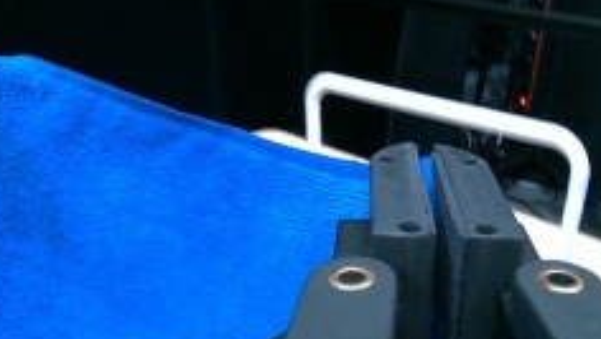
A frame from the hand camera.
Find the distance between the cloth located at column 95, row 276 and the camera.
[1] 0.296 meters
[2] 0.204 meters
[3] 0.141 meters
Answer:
2
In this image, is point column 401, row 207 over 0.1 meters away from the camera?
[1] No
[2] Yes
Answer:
1
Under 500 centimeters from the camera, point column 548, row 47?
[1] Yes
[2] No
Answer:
1
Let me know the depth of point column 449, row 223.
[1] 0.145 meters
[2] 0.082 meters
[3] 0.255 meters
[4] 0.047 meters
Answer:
2
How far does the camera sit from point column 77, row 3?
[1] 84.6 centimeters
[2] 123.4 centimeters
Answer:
2
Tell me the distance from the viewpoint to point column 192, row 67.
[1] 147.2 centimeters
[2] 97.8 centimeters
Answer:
1
